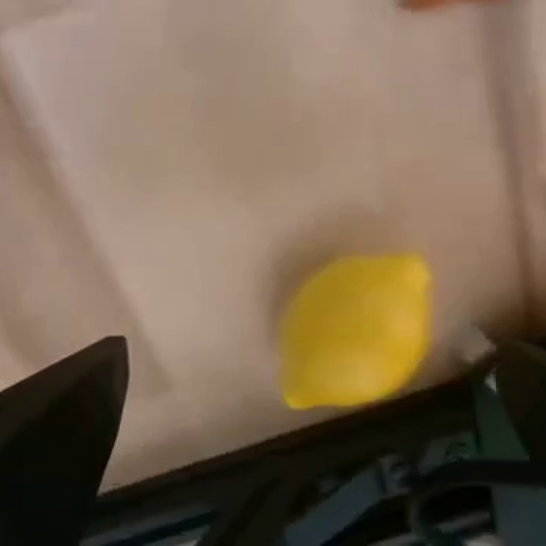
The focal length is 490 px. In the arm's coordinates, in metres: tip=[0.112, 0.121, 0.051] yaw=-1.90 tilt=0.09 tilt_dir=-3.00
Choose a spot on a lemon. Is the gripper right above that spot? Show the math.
Lemon: at (354, 328)
Spot straight below the gripper: (284, 246)
Error right in the image ≈ 0.020 m
Error up in the image ≈ -0.019 m
Image right, in the arm's axes = (cos(yaw), sin(yaw)) = (cos(-1.90), sin(-1.90)) = (-0.323, -0.946)
Image up, in the arm's axes = (-sin(yaw), cos(yaw)) = (0.946, -0.323)
Move = error right × image right + error up × image up = 0.020 × (-0.323, -0.946) + (-0.019) × (0.946, -0.323) = (-0.024, -0.013) m
Goal = tip + move = (0.112, 0.121) + (-0.024, -0.013) = (0.088, 0.108) m
Distance to move = √((-0.024)² + (-0.013)²) = 0.027 m
Lined up (within 0.02 m)? 0.027 ≥ 0.02, so no
